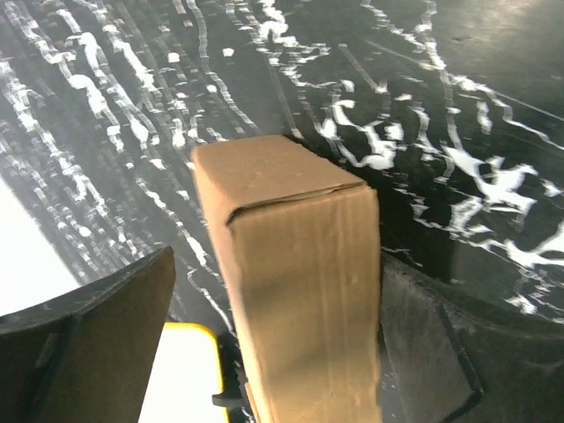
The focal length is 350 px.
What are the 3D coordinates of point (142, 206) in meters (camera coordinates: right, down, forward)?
(-0.129, -0.007, 0.333)

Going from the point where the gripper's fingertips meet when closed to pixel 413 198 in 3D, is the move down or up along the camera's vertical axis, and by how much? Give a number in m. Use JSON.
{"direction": "up", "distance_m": 0.026}

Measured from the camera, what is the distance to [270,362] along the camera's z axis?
0.132 meters

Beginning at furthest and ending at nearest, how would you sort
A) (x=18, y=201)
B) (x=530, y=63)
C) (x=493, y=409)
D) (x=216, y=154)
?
(x=18, y=201) > (x=216, y=154) > (x=530, y=63) > (x=493, y=409)

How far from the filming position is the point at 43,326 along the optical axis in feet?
0.220

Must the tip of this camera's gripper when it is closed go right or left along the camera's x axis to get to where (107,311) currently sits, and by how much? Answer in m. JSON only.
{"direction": "left", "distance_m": 0.042}

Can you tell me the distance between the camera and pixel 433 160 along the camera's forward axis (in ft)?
0.499

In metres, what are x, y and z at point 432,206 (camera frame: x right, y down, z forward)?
(0.073, -0.003, 0.161)

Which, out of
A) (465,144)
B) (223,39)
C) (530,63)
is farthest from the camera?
(223,39)

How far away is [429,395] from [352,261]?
0.047 m

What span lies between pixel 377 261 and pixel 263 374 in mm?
62

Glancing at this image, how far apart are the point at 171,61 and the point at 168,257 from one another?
5.71 inches

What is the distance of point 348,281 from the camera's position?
0.416ft

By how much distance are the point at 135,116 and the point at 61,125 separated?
0.147m

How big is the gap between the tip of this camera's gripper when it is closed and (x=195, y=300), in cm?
22.6

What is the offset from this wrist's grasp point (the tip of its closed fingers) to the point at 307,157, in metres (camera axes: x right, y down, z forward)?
(0.015, -0.043, 0.001)

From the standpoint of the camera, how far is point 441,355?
0.085 meters

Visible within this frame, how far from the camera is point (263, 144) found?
178mm

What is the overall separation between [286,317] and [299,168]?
57 millimetres

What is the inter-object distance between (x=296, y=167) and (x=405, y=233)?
0.245 ft

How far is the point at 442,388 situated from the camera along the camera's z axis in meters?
0.085

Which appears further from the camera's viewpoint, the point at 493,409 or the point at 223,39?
the point at 223,39

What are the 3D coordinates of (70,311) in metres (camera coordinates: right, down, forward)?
(-0.048, 0.023, 0.080)

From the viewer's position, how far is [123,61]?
0.832 feet

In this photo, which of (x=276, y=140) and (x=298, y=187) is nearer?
(x=298, y=187)

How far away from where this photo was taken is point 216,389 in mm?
334

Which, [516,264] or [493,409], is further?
[516,264]
